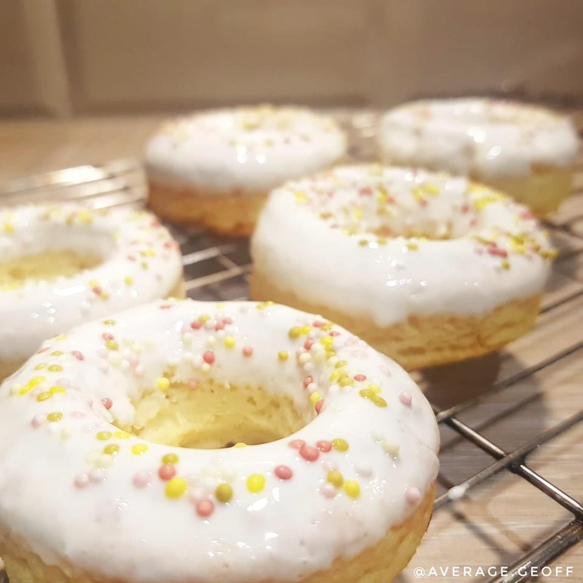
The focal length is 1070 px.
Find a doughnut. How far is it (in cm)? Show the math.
Pixel: (403, 259)
Edge pixels: (255, 232), (542, 286)
Size in pixels = √((542 − 255)² + (286 − 232)²) = 292 px
Actual size ≈ 7.5 cm
Distance = focal length × actual size ÷ size in pixels = 1070 × 7.5 ÷ 292 = 27.5 cm
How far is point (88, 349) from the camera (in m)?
0.235
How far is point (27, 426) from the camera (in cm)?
21.2
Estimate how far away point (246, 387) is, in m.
0.243
